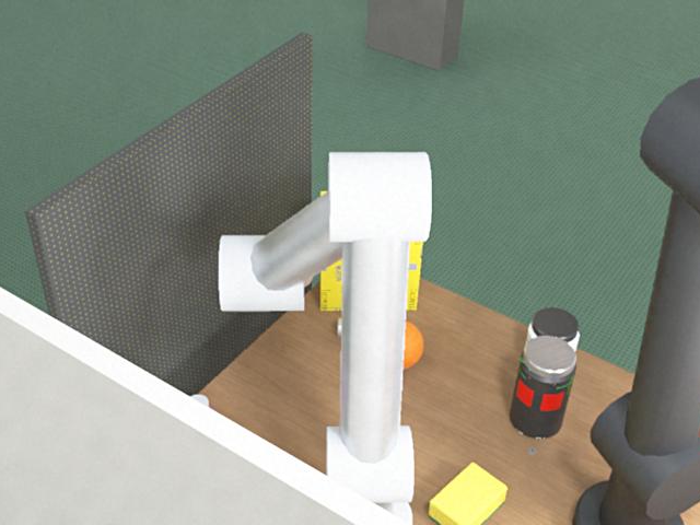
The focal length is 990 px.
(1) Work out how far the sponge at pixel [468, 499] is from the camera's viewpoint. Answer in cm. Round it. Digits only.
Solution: 135
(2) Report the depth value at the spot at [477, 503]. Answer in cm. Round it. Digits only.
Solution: 134
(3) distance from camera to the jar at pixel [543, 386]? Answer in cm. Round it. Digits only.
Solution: 140
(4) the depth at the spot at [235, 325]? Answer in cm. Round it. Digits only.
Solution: 176
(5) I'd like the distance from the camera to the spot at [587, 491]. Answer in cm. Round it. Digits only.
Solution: 136
